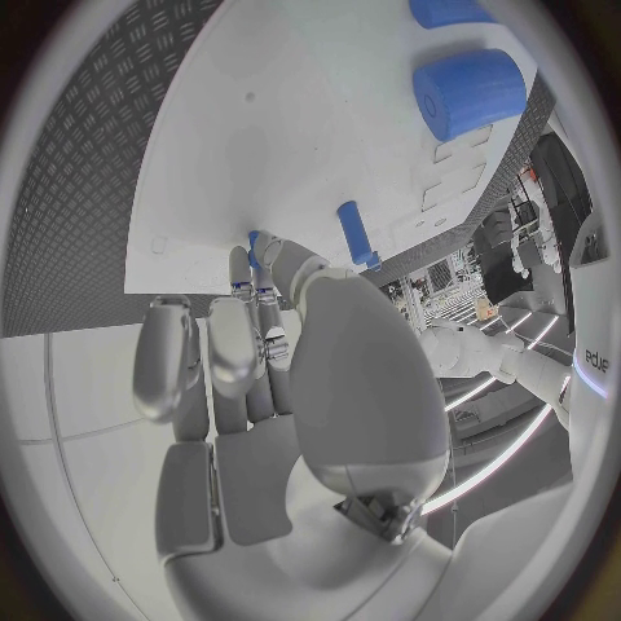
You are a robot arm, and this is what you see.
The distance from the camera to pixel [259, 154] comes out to seven centimetres.
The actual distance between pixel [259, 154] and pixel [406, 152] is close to ten centimetres.
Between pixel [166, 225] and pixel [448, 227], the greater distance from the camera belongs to pixel [448, 227].
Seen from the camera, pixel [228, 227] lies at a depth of eleven centimetres.
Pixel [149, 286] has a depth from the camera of fourteen centimetres.
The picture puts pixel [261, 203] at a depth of ten centimetres.
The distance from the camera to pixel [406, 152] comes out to nine centimetres.
